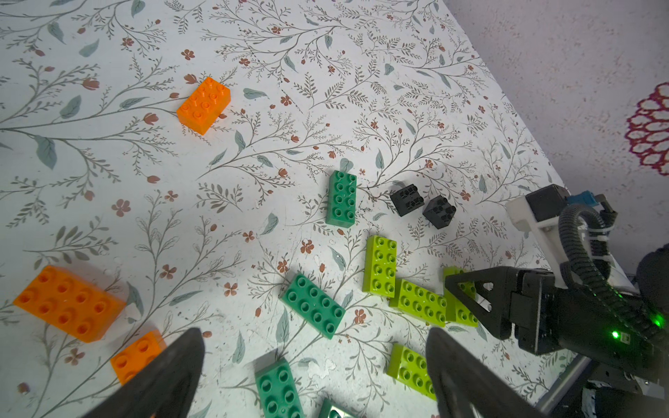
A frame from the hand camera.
### Reading the objects left to right like words in a sentence, does the lime brick at pixel (414, 299) come before or after the orange lego brick at pixel (59, 298)?
(A) before
(B) after
(B)

### If the lime brick at pixel (414, 299) switched sides relative to the gripper, would it end up on the camera's right?
(A) no
(B) yes
(A)

